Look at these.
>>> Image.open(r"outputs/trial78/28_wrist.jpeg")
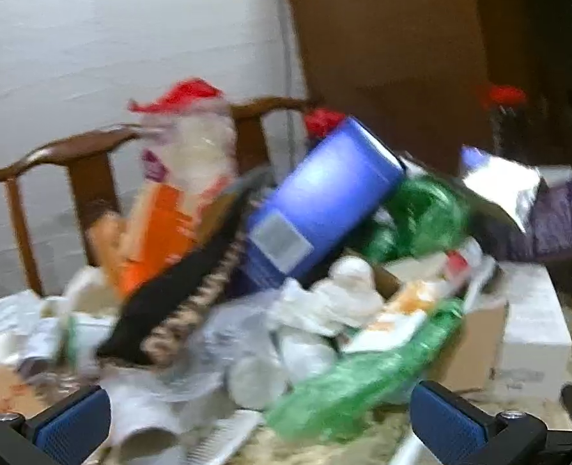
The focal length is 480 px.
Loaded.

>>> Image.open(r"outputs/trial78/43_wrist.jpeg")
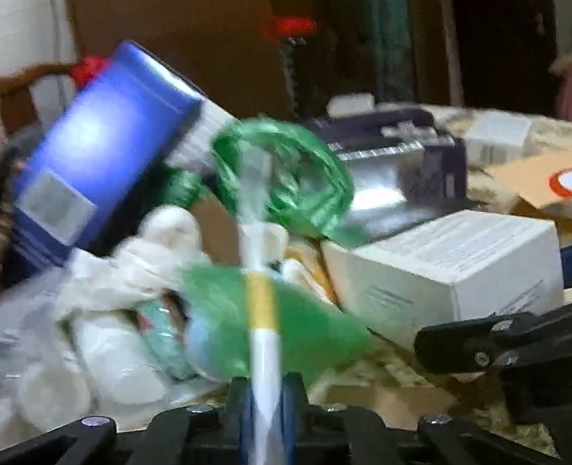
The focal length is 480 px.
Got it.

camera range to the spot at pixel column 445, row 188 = 325mm
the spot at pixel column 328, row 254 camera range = 246mm
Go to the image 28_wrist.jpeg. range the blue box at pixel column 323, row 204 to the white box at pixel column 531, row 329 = 170mm
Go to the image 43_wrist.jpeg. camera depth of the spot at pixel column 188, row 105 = 268mm
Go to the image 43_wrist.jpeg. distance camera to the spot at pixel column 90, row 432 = 83mm
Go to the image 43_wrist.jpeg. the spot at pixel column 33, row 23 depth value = 1217mm
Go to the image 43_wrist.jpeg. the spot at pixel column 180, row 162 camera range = 323mm
